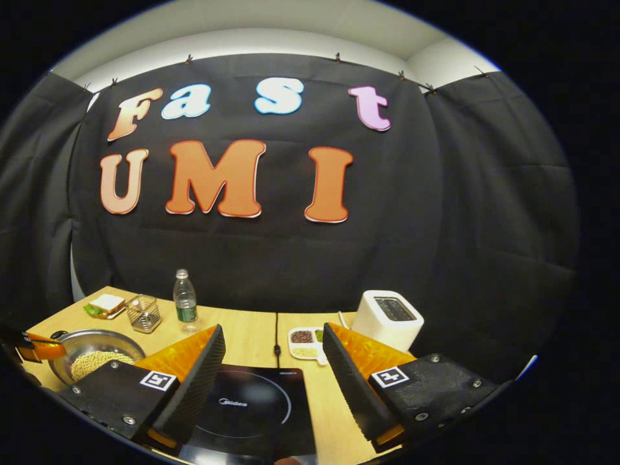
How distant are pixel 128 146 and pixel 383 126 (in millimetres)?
1095

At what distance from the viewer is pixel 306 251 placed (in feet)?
2.419

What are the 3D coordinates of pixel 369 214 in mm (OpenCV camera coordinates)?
(225, -75, 762)

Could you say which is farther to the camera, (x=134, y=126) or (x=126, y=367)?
(x=134, y=126)

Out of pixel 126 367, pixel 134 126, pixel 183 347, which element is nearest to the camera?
pixel 126 367

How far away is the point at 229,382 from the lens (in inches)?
10.58

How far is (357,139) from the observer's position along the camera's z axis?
2.402 feet

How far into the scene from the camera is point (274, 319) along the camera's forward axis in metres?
0.615

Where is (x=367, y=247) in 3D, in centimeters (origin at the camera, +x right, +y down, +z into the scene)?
(22.0, 6.1, 77.2)

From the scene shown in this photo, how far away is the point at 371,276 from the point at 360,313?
0.264 meters

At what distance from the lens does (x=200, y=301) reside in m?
0.693

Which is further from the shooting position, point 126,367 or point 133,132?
point 133,132

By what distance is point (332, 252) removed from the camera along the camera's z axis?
753 millimetres

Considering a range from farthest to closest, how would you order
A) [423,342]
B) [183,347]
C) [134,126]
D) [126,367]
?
[423,342]
[134,126]
[183,347]
[126,367]

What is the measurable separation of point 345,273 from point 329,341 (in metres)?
0.661

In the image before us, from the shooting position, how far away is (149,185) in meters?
0.603

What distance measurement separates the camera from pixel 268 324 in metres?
0.580

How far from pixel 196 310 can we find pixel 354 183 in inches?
27.92

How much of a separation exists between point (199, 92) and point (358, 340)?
1012 millimetres

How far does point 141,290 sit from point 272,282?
0.584 meters

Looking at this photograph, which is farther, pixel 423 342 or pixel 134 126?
pixel 423 342

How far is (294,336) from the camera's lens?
0.506 metres

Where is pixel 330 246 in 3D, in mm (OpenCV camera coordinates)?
(77, 56, 750)
